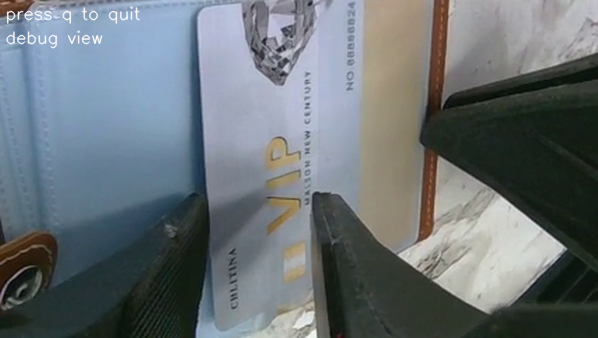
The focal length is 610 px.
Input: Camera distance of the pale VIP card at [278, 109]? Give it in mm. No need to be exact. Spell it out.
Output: one hundred sixty millimetres
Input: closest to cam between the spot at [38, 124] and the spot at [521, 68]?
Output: the spot at [38, 124]
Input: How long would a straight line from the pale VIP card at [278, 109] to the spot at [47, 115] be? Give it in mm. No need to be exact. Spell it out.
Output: sixty millimetres
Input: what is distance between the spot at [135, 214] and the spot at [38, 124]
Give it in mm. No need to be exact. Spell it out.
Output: thirty-two millimetres
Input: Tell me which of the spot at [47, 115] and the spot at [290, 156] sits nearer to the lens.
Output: the spot at [47, 115]
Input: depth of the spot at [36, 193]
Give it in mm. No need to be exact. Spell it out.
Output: one hundred twenty-five millimetres
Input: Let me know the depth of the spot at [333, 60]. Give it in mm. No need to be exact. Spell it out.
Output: one hundred seventy millimetres
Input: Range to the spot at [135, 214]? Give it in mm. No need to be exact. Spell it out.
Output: one hundred forty-one millimetres
